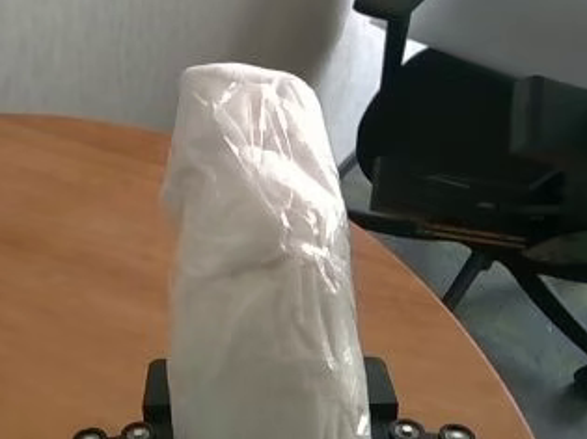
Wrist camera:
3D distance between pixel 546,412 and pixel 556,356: 14 cm.
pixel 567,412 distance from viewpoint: 140 cm.
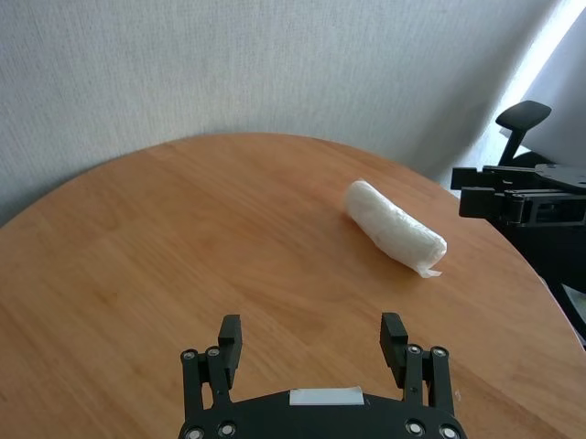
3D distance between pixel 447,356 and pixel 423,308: 23 cm.
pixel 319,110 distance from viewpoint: 67 cm.
